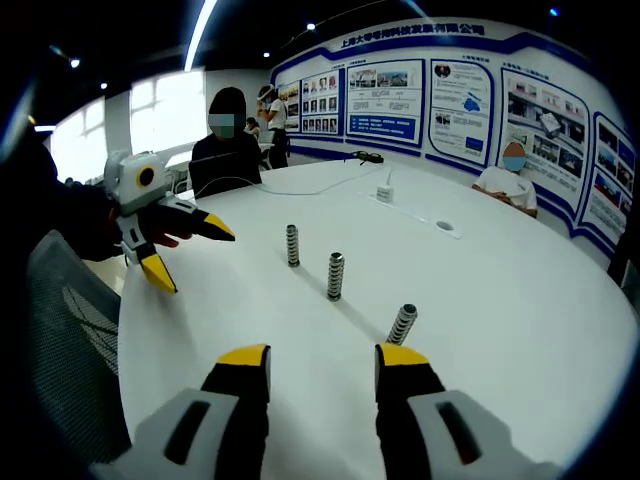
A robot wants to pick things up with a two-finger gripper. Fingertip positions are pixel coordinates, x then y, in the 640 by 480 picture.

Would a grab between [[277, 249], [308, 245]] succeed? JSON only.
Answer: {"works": true}

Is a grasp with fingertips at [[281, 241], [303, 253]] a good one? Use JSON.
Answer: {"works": true}

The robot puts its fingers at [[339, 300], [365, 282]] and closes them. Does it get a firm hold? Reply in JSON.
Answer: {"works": false, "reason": "misses"}

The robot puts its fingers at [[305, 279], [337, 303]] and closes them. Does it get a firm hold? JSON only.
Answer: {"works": false, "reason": "misses"}

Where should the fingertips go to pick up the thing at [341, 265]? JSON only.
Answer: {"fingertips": [[325, 286], [345, 272]]}

